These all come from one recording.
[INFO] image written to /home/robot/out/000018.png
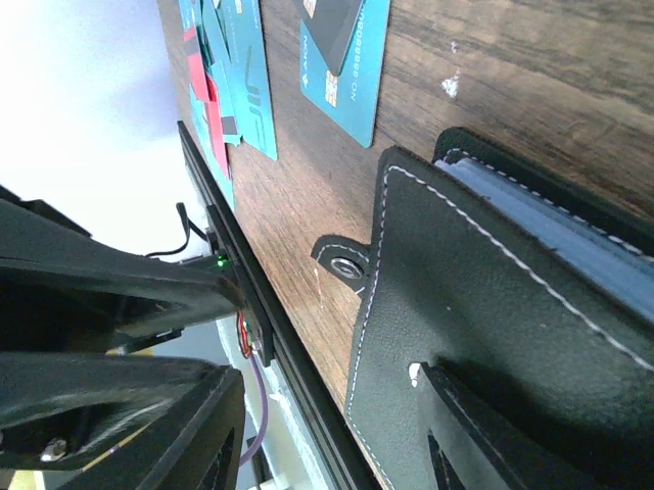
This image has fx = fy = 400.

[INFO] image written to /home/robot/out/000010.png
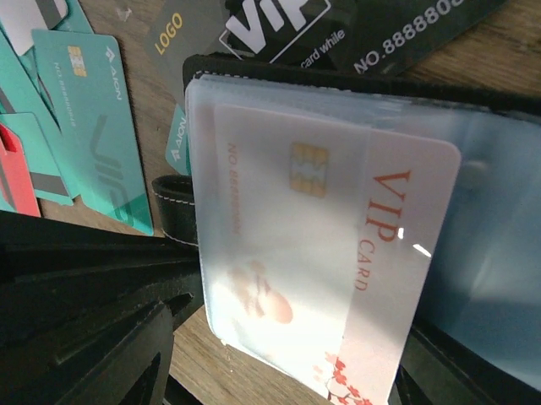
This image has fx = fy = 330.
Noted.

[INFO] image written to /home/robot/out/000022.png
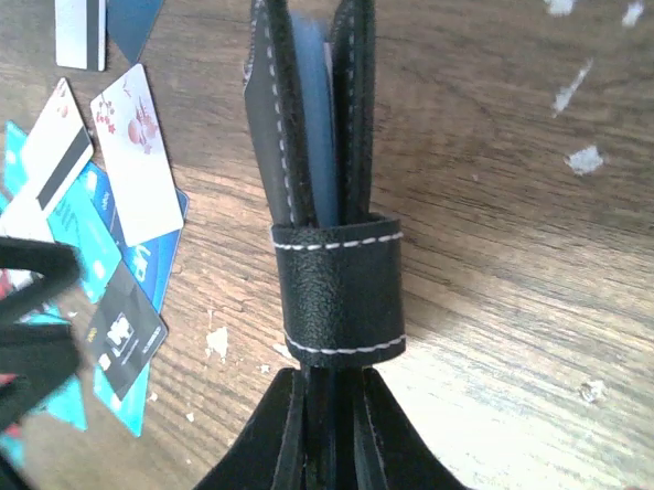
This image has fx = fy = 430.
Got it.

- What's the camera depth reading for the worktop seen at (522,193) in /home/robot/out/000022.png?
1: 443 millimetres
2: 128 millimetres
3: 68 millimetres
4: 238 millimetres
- 2: 128 millimetres
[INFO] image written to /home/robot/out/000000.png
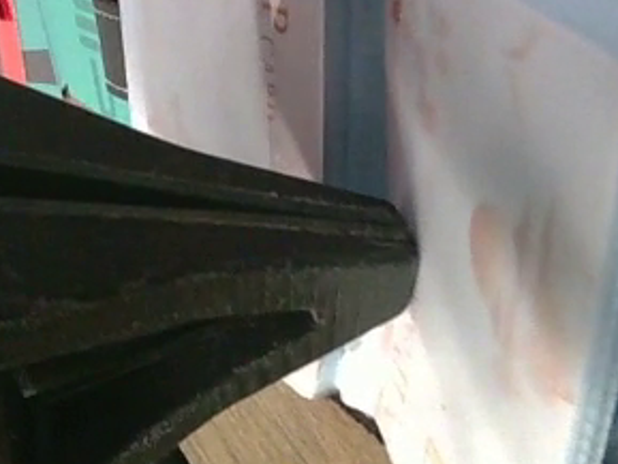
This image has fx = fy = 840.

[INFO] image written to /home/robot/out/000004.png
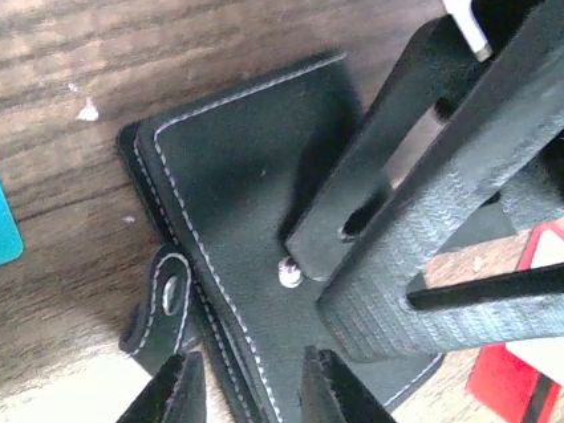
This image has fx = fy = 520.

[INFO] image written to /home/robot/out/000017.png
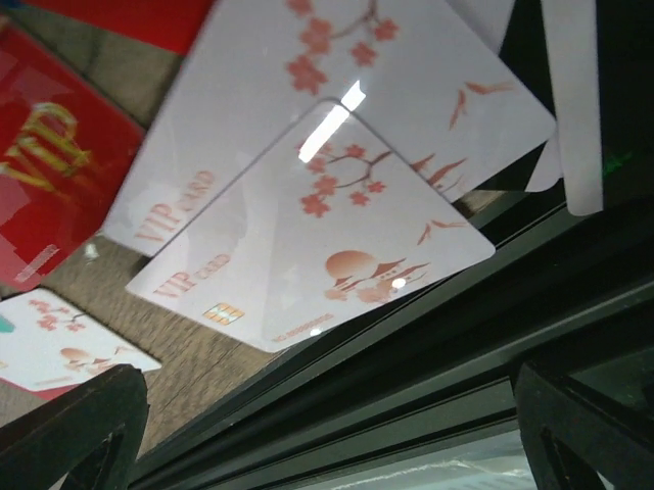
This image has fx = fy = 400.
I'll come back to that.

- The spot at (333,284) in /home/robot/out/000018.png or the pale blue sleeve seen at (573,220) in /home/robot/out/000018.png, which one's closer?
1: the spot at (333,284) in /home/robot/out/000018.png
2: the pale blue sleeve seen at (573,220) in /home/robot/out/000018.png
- 2: the pale blue sleeve seen at (573,220) in /home/robot/out/000018.png
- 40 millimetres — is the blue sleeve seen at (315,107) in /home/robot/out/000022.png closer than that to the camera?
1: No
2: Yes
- 1: No
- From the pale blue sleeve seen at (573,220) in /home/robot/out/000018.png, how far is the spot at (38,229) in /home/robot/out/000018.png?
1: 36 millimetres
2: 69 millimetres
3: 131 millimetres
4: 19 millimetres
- 3: 131 millimetres
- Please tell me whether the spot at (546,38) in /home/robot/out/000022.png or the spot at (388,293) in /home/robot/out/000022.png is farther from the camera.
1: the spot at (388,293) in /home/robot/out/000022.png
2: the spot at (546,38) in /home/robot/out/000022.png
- 2: the spot at (546,38) in /home/robot/out/000022.png
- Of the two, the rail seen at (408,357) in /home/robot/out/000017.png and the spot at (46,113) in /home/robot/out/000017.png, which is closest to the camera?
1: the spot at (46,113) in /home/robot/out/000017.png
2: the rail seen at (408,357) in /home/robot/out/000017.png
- 1: the spot at (46,113) in /home/robot/out/000017.png
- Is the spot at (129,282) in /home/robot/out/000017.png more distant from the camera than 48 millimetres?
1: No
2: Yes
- 2: Yes
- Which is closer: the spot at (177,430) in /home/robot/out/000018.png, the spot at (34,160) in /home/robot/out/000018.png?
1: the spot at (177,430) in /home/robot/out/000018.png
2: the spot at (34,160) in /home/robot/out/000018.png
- 1: the spot at (177,430) in /home/robot/out/000018.png
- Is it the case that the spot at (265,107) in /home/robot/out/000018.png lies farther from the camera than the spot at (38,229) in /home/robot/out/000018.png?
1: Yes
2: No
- 1: Yes
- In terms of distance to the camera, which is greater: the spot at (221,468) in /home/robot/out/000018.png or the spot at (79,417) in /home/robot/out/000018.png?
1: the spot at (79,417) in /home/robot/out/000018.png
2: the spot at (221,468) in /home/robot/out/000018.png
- 1: the spot at (79,417) in /home/robot/out/000018.png
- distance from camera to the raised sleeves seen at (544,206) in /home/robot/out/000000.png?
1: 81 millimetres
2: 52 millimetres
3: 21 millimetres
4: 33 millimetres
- 1: 81 millimetres
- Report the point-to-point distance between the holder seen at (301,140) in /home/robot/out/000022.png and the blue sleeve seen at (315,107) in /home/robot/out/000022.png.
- 7 millimetres
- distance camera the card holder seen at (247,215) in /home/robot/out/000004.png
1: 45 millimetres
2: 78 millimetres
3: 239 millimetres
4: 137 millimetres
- 4: 137 millimetres
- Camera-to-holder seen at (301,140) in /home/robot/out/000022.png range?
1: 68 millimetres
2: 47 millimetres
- 1: 68 millimetres
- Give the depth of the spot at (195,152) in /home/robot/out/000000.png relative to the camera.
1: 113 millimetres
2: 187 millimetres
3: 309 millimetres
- 1: 113 millimetres
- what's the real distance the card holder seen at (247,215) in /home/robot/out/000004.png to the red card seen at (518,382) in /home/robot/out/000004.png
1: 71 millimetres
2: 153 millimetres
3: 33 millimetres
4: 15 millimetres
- 2: 153 millimetres
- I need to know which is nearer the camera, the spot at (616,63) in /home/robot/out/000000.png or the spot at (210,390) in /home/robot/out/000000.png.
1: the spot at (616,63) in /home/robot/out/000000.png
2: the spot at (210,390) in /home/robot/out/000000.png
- 1: the spot at (616,63) in /home/robot/out/000000.png
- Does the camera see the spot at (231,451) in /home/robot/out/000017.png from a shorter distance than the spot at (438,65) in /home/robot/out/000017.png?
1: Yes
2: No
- 2: No
